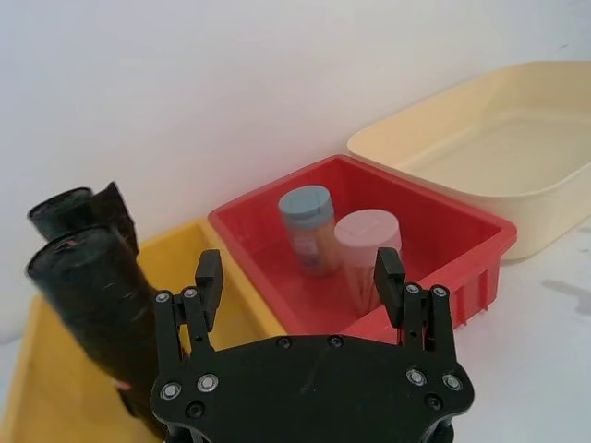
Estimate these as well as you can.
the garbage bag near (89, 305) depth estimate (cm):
18.6
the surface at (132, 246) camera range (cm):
28.2
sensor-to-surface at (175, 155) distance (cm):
41.2
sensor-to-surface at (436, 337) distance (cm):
13.0
